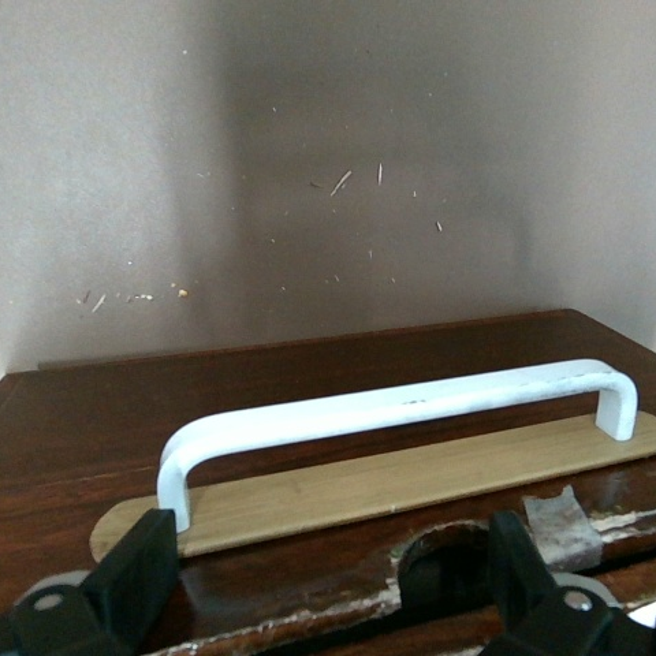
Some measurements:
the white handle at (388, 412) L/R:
right
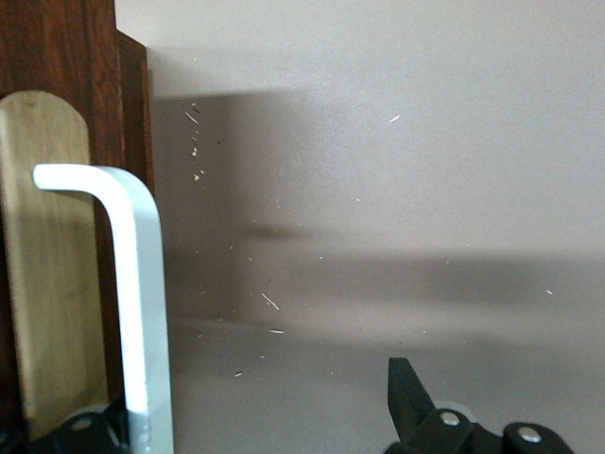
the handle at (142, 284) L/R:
left
